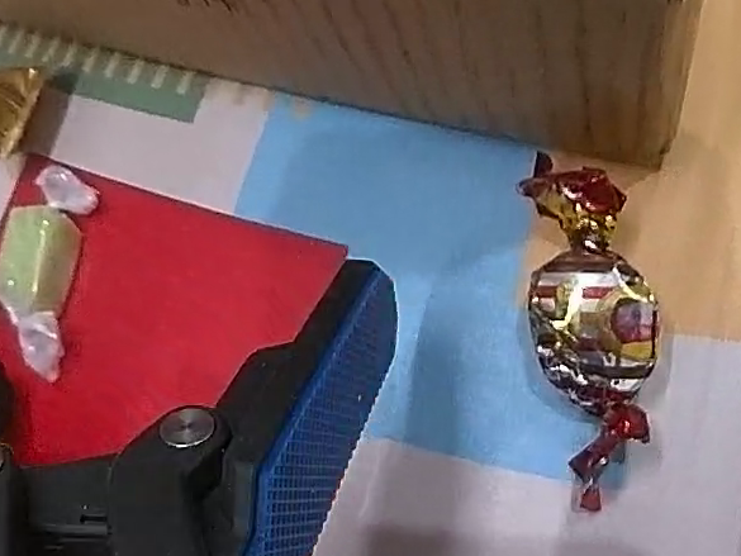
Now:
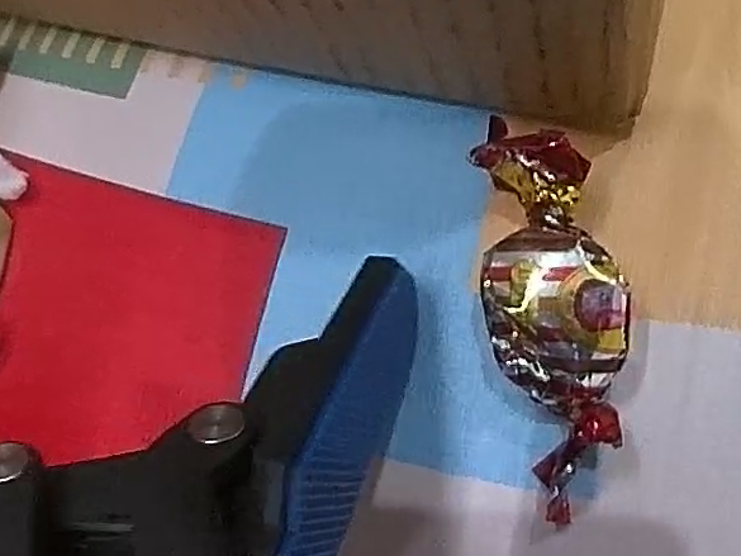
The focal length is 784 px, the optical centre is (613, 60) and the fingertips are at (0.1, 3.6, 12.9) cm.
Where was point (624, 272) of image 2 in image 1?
[654, 291]
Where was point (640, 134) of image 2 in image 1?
[669, 168]
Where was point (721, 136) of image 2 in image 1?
[740, 170]
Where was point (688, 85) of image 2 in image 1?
[712, 125]
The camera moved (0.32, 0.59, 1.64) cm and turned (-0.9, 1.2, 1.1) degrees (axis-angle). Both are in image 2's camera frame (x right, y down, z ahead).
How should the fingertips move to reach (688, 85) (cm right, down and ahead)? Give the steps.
Same point in image 1: (712, 125)
Lens distortion: small
Without the rotation = (712, 125) rotated by (0.9, -1.2, -1.1) degrees = (696, 111)
Shift in y = 111 - 85 = 26 px
Pixels from centre = 111 - 60 = 51 px
Depth = (focal length × move down - pixels from centre × move ahead) / shift = (784 × 0.59 - 51 × 1.64) / 26 = (462.56 - 83.64) / 26 = 378.92 / 26 = 14.6 cm
Right of the camera = (x - centre x) × depth / focal length = (688 - 613) × 14.6 / 784 = 1.4 cm
Down from the camera = (y - centre y) × depth / focal length = (85 - 60) × 14.6 / 784 = 0.5 cm
Offset = (right, down, depth) - fingertips = (1.4, 0.5, 14.6) - (0.1, 3.6, 12.9) = (1.3, -3.1, 1.7) cm
Between the fingers? no
